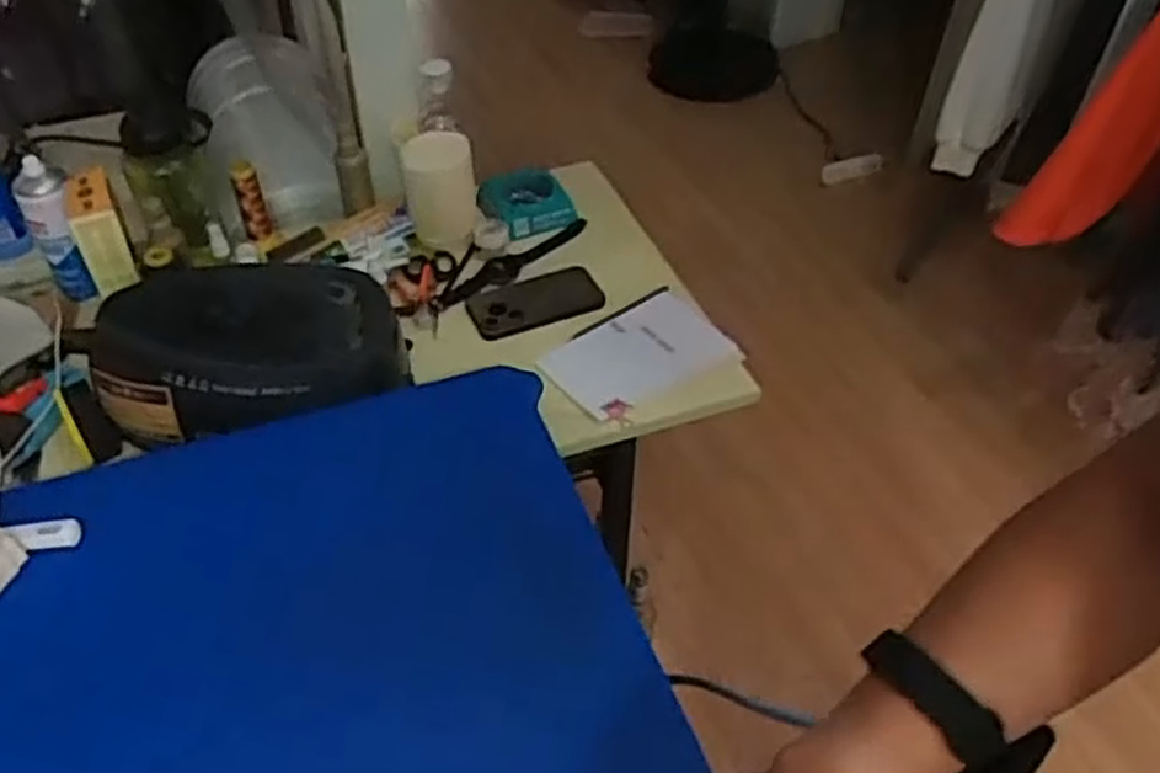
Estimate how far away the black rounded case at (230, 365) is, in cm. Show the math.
Edge pixels: (90, 380), (394, 311)
Actual span across the view ≈ 34.2 cm
Span in pixels = √((394 - 90)² + (380 - 311)²) = 312 px
Focal length ≈ 930 px
Distance from the camera = focal length · actual span / span in pixels = 930 · 34.2 / 312 = 101.9 cm
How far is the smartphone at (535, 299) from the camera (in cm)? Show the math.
Edge pixels: (471, 322), (598, 285)
Actual span across the view ≈ 16.6 cm
Span in pixels = √((598 - 471)² + (322 - 285)²) = 132 px
Distance from the camera = focal length · actual span / span in pixels = 930 · 16.6 / 132 = 117.0 cm
